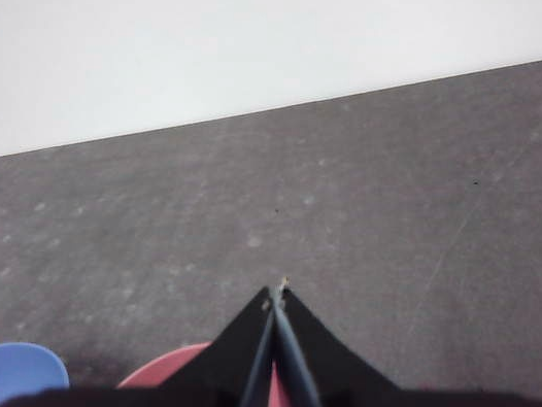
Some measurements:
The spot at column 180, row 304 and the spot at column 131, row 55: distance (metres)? 0.460 m
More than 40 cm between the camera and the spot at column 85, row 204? yes
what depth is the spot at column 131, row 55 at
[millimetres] 748 mm
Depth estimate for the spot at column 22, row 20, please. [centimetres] 72.4 cm
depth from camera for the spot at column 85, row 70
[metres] 0.768 m
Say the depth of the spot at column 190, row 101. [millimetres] 790 mm
